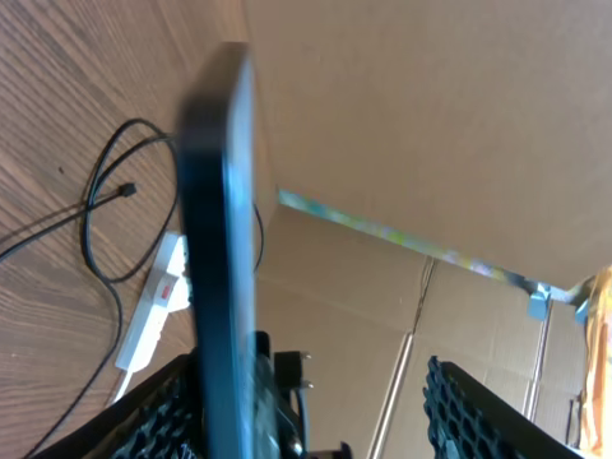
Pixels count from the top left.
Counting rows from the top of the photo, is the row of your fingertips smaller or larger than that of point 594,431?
smaller
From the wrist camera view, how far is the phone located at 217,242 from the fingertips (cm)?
4.7 cm
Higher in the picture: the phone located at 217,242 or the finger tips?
the phone located at 217,242
